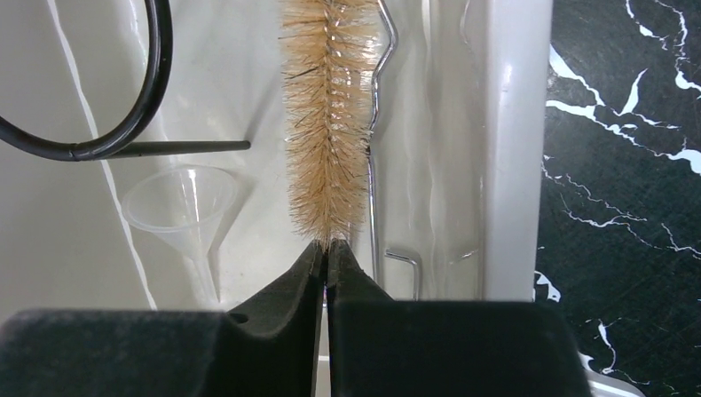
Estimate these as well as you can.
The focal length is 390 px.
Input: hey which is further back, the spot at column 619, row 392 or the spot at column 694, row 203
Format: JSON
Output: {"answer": "spot at column 619, row 392"}
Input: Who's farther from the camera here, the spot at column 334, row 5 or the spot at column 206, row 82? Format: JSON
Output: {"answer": "spot at column 206, row 82"}
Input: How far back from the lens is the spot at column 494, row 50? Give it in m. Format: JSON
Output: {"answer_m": 0.072}
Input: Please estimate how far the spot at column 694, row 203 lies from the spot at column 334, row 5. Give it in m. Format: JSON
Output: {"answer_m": 0.236}
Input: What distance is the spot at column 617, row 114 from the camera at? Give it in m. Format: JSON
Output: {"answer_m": 0.204}
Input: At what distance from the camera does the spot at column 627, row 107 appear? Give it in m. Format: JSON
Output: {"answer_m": 0.202}
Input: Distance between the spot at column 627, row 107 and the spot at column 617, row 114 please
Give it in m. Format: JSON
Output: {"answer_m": 0.006}
